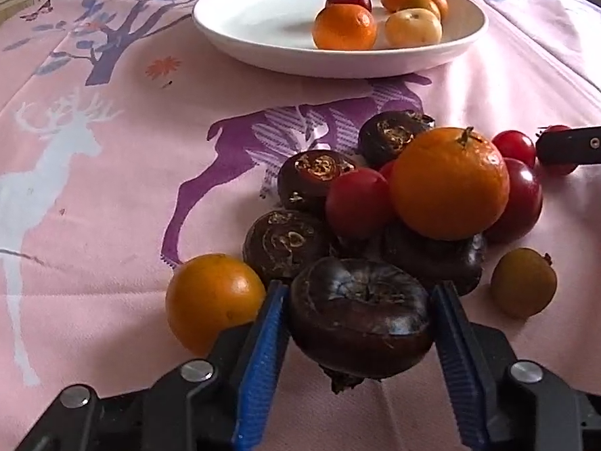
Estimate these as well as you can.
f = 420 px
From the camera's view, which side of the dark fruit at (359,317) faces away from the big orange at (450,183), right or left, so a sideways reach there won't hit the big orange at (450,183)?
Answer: Left
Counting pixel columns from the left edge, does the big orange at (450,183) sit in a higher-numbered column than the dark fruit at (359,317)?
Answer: Yes
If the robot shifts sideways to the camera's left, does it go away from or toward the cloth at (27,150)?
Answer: Toward
